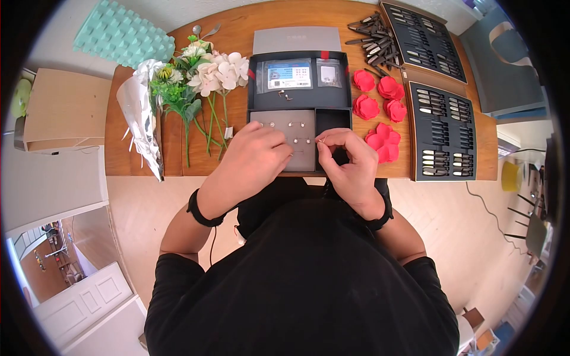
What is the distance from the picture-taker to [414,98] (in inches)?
11.38

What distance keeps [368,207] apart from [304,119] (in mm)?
196

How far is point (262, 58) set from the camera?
13.48 inches

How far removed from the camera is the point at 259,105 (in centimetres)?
36.7

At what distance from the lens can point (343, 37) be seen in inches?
12.36

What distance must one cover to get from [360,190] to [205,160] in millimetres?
333

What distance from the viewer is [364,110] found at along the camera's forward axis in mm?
320

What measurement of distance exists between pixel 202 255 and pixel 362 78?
543 millimetres

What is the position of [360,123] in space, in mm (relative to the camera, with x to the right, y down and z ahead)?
(166, -117, 341)

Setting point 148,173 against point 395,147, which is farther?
point 148,173

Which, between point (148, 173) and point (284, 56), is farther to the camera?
point (148, 173)

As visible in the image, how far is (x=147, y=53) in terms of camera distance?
0.289 metres

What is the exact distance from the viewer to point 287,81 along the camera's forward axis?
1.135 feet

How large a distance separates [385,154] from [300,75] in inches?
9.49

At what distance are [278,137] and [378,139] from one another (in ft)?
0.671

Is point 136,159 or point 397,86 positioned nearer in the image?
point 397,86

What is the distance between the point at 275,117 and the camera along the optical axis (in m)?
0.335

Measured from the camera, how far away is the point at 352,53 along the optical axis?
1.041 ft

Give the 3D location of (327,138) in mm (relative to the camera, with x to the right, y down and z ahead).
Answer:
(69, -62, 265)

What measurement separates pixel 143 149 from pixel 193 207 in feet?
0.879

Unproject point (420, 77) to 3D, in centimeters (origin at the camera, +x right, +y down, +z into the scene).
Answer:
(32.0, -23.4, 27.8)
